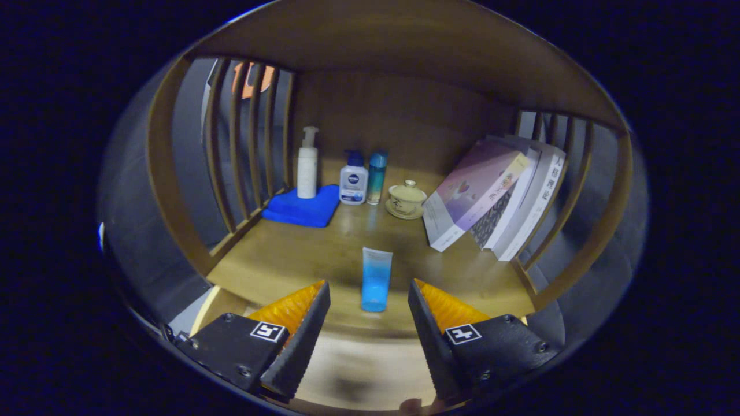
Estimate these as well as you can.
How far does the camera sit from the saucer at pixel (413, 215)? Tell me briefly. -> Depth: 383 millimetres.
How far is the saucer at pixel (413, 215) located from the point at (397, 170)? Tell me briefly. -> It comes to 125 millimetres.
Which is nearer to us in this shot, the point at (303, 342) or the blue cap at pixel (354, 159)? Tell me briefly. -> Looks like the point at (303, 342).
Which is at less depth: the point at (438, 294) or the point at (306, 126)? Tell me briefly. -> The point at (438, 294) is in front.
